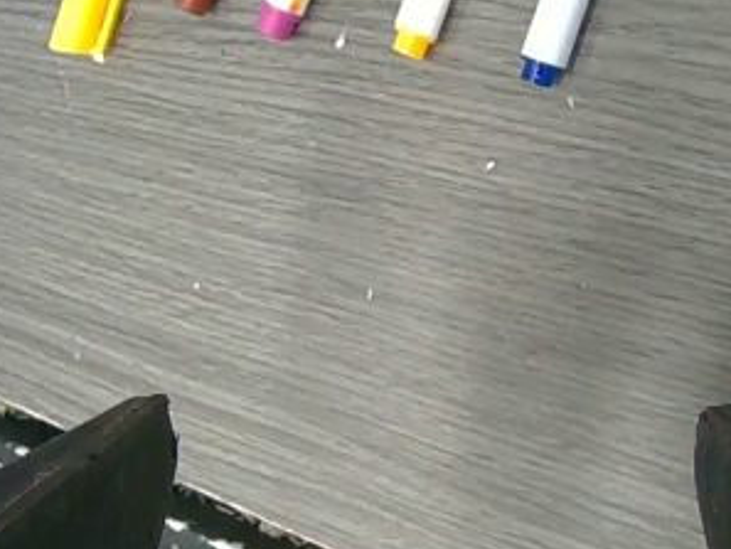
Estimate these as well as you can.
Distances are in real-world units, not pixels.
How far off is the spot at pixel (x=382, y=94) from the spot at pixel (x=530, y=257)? 5.3 cm
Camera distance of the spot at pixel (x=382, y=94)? 23.1 cm
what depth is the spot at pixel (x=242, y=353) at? 26.1 cm
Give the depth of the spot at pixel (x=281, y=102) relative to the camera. 24.7 cm
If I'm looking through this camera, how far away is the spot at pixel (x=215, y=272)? 26.4 cm
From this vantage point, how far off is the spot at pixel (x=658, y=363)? 20.1 cm
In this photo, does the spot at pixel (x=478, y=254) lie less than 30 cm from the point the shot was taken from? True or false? True
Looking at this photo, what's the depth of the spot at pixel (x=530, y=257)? 21.4 cm
